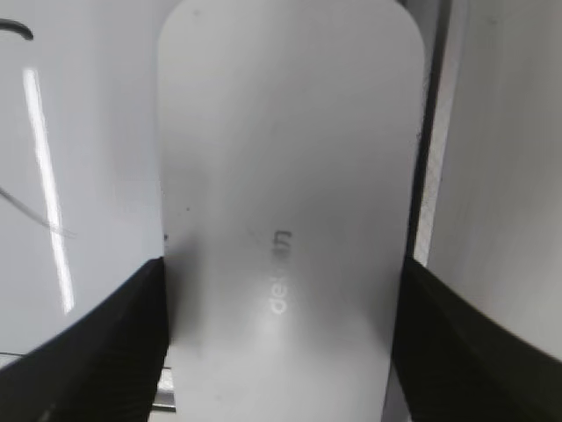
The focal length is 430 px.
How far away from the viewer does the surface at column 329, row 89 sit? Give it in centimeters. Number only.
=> 10.2
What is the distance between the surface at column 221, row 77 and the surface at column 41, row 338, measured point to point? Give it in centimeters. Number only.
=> 14.1
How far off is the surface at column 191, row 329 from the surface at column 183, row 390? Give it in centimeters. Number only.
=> 2.2
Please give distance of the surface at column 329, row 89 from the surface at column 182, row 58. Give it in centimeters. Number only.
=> 3.5
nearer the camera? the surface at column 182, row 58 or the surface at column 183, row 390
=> surface at column 182, row 58
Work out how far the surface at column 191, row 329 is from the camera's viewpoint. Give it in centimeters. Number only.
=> 11.9
